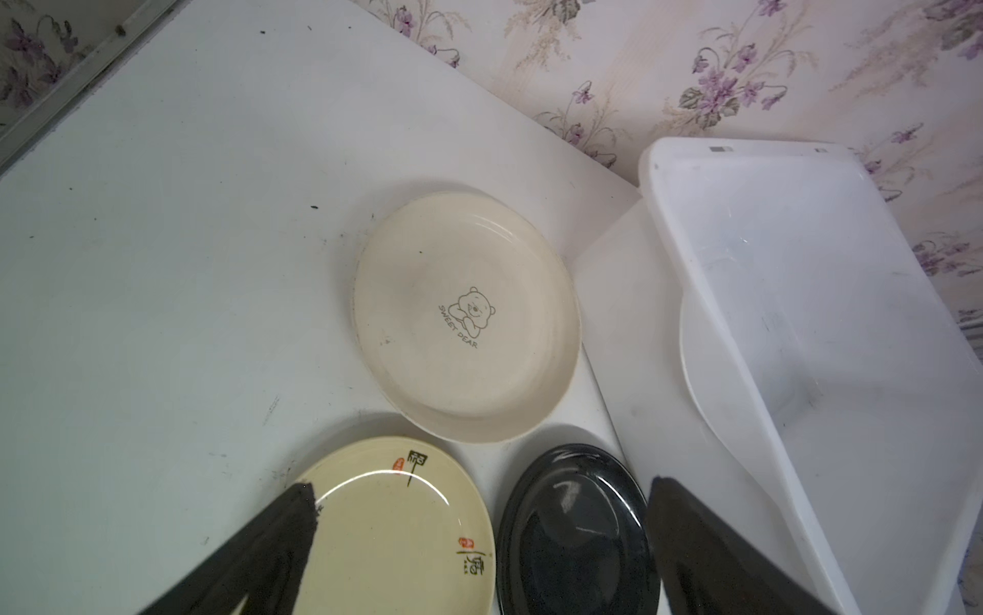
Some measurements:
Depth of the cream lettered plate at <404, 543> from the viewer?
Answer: The cream lettered plate at <404, 543> sits about 0.230 m away.
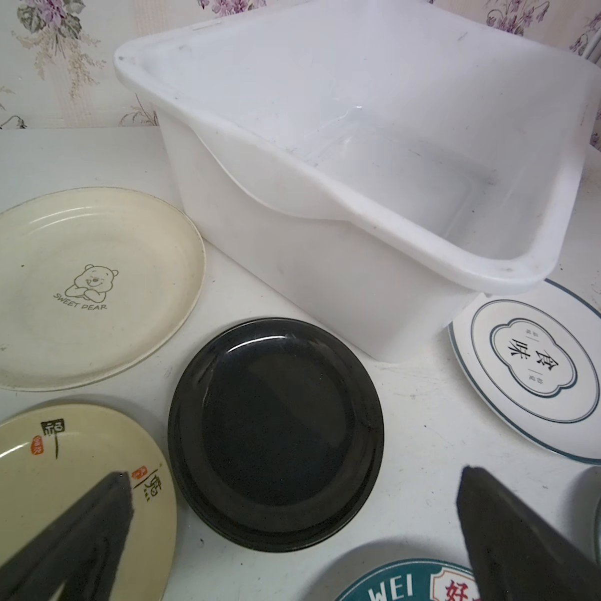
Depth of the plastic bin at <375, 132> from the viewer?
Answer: The plastic bin at <375, 132> sits about 0.519 m away.
